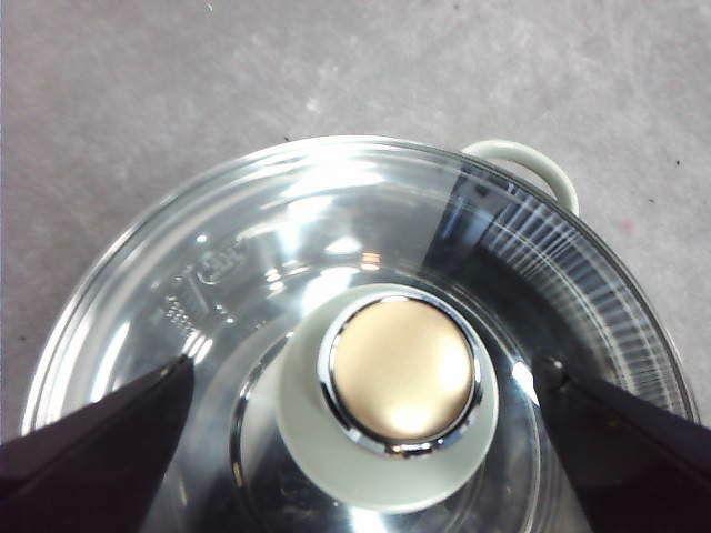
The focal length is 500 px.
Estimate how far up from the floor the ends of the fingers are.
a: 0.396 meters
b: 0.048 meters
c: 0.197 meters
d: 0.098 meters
c
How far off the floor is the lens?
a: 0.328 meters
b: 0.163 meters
a
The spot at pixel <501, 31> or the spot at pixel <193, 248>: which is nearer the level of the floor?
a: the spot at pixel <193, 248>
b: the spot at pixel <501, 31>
b
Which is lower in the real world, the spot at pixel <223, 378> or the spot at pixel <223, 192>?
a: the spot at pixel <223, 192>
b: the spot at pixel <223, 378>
b
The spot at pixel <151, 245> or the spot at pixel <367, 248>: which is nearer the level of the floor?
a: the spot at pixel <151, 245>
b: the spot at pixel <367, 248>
b
